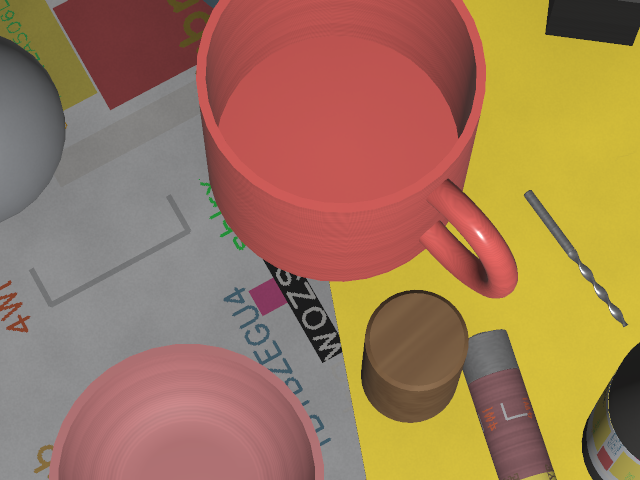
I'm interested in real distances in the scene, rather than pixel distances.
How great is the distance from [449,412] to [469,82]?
0.115m

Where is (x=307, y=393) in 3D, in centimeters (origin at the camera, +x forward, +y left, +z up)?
(81.7, 0.4, -5.2)

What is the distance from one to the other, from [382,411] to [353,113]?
0.106 meters

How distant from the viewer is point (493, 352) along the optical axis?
0.801 meters

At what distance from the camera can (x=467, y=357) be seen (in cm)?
80.4

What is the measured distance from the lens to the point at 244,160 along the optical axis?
832 millimetres

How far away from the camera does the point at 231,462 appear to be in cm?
80.7

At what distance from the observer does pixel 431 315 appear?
2.507 feet

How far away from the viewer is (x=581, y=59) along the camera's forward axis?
0.847 meters

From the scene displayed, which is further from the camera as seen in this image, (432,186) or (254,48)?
(254,48)

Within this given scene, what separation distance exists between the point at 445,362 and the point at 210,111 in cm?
10.8

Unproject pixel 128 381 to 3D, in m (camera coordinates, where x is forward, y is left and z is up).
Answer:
(0.798, 0.064, -0.047)

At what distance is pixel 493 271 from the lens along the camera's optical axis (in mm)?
760

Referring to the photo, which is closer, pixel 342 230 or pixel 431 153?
pixel 342 230

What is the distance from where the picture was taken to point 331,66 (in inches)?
33.13
